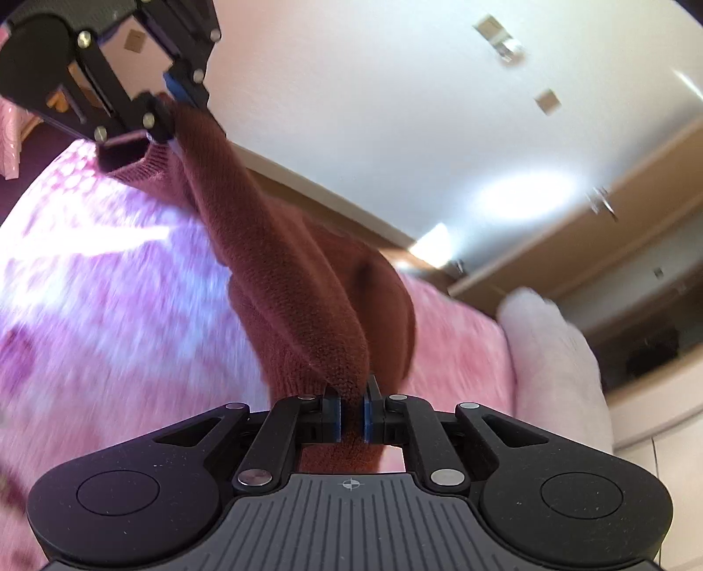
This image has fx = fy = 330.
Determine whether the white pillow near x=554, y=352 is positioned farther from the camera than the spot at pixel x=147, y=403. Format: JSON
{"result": true}
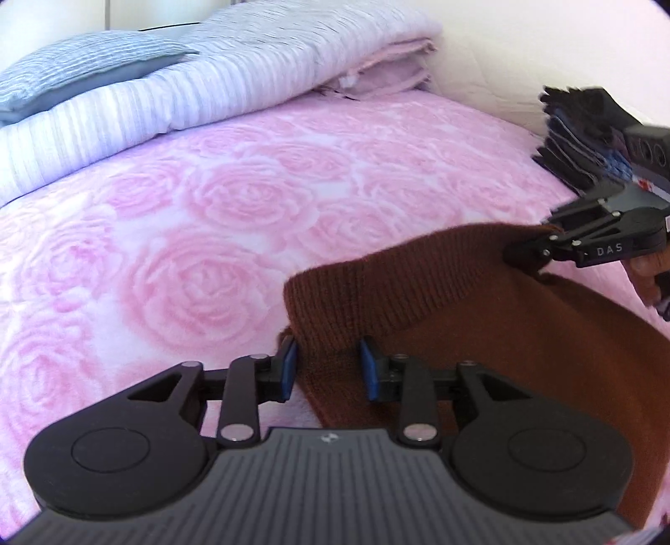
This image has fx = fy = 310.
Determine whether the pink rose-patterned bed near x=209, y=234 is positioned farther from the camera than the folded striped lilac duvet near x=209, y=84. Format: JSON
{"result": false}
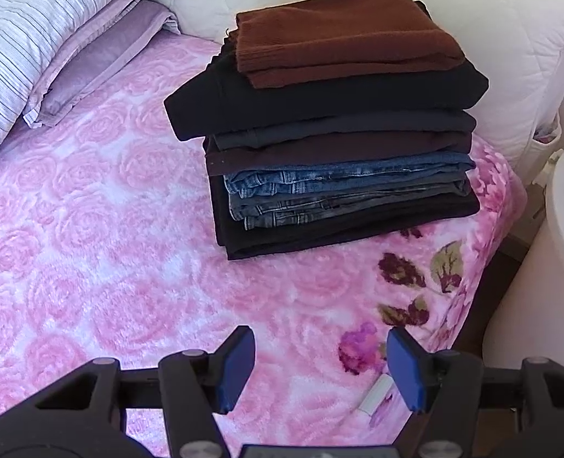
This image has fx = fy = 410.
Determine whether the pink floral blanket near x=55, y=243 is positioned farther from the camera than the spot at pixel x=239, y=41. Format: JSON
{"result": true}
